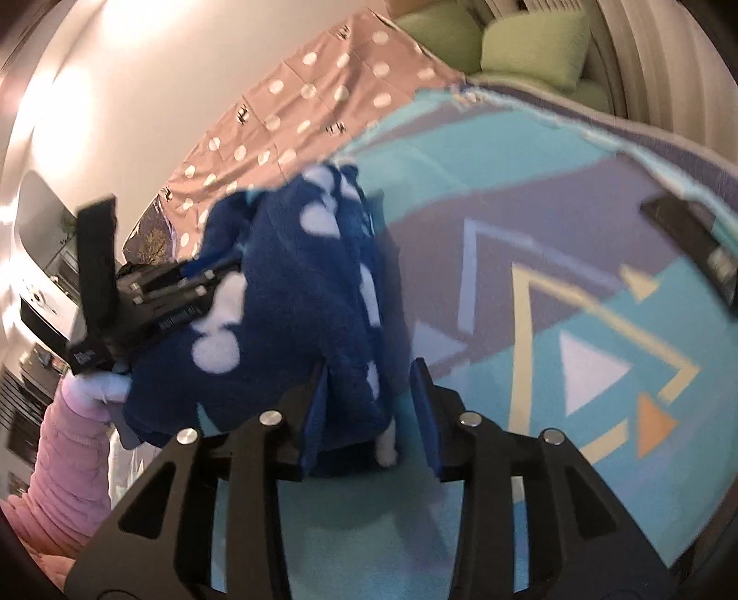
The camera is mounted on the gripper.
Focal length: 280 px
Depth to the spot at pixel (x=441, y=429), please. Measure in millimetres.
Around 76 millimetres
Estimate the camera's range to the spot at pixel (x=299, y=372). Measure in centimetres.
Around 13.2 centimetres
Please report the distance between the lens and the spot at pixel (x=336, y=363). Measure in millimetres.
Around 124 millimetres
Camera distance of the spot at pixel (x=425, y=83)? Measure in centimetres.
Around 78.0 centimetres
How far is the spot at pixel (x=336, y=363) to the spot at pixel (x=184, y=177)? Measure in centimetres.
Around 149.5 centimetres
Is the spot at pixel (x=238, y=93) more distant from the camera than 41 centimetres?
Yes
